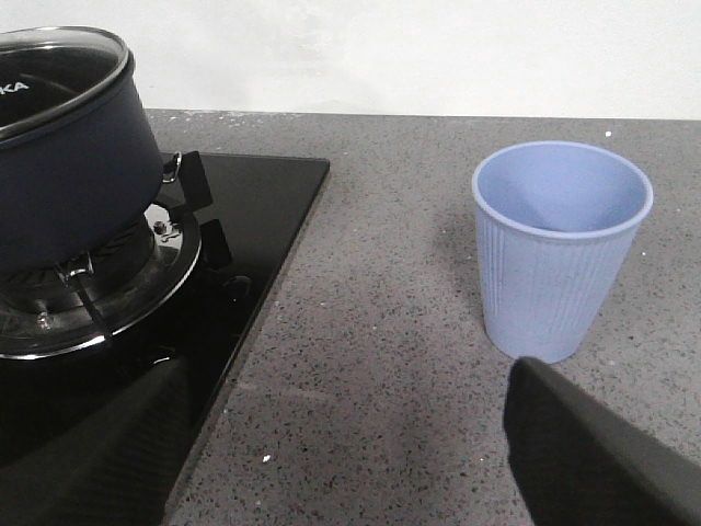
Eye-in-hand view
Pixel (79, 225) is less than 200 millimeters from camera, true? nope
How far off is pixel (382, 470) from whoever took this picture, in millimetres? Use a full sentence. Relative to the camera, pixel (382, 470) sits at a depth of 271 millimeters.
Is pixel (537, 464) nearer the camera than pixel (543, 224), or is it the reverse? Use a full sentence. Between pixel (537, 464) and pixel (543, 224), the one more in the foreground is pixel (537, 464).
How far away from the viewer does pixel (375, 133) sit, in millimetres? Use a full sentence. The estimated depth of pixel (375, 133) from the camera is 530 millimeters.
